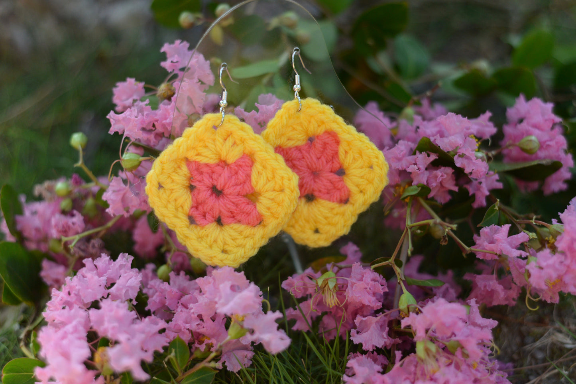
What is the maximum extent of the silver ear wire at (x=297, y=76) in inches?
About 1.0 inches, I think.
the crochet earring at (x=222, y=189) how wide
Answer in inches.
Something like 2.1 inches.
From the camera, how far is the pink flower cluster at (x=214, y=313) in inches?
Close to 8.9 inches.
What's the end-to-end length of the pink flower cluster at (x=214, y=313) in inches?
It comes to about 2.5 inches.
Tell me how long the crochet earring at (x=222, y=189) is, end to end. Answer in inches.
Somewhere around 3.0 inches.
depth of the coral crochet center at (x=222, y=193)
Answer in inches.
It's roughly 8.6 inches from the lens.
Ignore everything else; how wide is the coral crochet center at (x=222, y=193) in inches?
I'd estimate 1.3 inches.
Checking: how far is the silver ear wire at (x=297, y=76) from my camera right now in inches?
I'd say 8.8 inches.
